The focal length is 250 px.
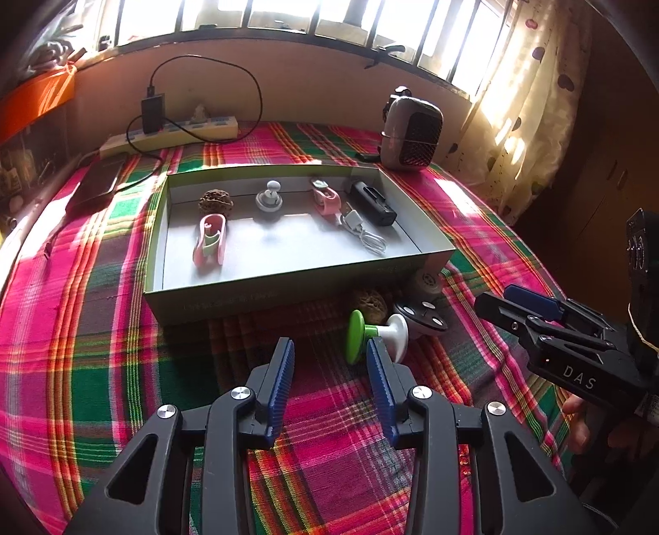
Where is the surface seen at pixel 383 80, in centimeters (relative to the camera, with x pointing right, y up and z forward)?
(12.9, 47.9, 46.0)

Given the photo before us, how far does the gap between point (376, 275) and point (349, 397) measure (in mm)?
89

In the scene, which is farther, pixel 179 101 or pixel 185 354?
pixel 179 101

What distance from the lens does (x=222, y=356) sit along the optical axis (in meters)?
0.140

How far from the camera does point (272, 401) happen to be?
7.5cm

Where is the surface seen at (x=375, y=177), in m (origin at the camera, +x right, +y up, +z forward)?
(0.057, 0.127, 0.294)

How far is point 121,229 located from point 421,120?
0.432m

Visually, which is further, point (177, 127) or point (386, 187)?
point (177, 127)

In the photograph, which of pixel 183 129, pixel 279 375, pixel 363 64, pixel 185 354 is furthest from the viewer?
pixel 363 64

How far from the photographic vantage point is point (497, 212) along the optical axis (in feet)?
2.408

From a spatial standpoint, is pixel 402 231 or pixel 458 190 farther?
pixel 458 190

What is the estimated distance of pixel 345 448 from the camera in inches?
4.71

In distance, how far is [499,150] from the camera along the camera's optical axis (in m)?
0.580

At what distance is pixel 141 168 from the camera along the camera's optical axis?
26.3 centimetres

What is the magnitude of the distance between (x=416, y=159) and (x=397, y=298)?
31.2cm

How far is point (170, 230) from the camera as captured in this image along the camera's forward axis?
0.193 metres

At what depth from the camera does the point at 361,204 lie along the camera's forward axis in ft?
0.875

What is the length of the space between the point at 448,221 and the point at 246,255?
0.894 ft

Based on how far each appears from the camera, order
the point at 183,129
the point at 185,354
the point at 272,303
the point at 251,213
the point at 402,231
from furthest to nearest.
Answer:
the point at 183,129 → the point at 402,231 → the point at 251,213 → the point at 272,303 → the point at 185,354

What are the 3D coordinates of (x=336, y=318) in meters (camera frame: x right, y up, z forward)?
(0.005, -0.027, 0.177)

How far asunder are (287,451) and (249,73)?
0.581m

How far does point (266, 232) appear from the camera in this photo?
0.218m

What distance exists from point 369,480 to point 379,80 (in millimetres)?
692
